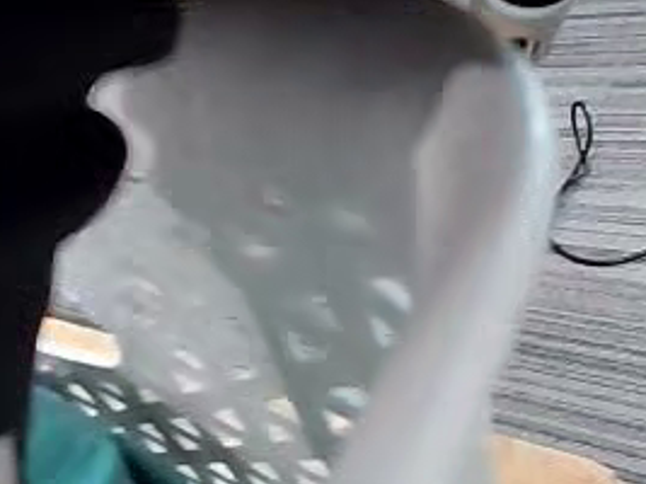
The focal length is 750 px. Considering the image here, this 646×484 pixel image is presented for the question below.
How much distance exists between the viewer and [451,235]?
81 millimetres

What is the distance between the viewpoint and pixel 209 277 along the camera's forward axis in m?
0.14

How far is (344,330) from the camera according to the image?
0.13 metres

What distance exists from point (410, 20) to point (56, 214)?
53 mm

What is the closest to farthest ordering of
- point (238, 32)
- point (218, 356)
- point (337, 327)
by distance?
point (238, 32) → point (337, 327) → point (218, 356)

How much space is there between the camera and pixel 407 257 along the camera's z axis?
0.11 meters

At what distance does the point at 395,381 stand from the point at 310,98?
0.153ft

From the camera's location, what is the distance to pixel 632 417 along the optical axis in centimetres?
74.0

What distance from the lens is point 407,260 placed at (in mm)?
111

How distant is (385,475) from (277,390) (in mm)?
86

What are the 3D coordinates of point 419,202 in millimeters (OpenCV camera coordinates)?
(12, -5, 97)

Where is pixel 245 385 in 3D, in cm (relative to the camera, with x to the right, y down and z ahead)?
(-1.6, 3.0, 15.5)

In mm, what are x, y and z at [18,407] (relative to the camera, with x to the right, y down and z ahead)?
(-27, 15, 66)

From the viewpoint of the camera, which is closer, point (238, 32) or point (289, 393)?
point (238, 32)

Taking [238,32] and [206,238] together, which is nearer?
[238,32]

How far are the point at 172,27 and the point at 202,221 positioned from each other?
65mm

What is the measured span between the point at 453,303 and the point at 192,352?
0.311 feet

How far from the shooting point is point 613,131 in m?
1.07

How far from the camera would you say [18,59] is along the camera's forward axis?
0.175 feet

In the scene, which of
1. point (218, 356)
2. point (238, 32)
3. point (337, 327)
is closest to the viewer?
point (238, 32)

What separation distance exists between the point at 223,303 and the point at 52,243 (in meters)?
0.08

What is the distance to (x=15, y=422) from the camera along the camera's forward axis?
0.07 metres

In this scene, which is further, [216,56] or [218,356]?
[218,356]
